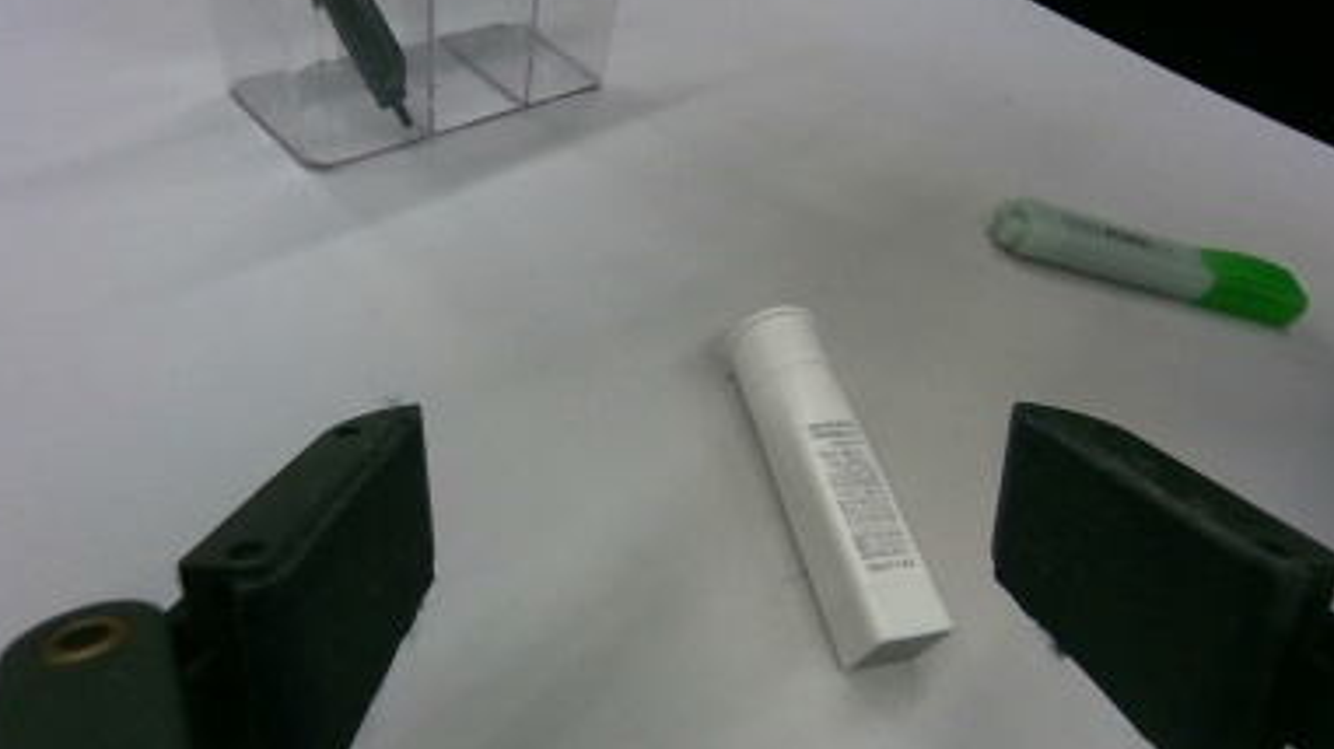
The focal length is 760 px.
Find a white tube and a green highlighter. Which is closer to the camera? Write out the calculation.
White tube: pixel (831, 488), depth ≈ 17.1 cm
Green highlighter: pixel (1157, 260), depth ≈ 28.3 cm
Compare the depths: 17.1 < 28.3
Closer: white tube
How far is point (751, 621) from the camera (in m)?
0.170
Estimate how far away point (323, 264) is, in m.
0.212
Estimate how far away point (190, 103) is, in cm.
24.7
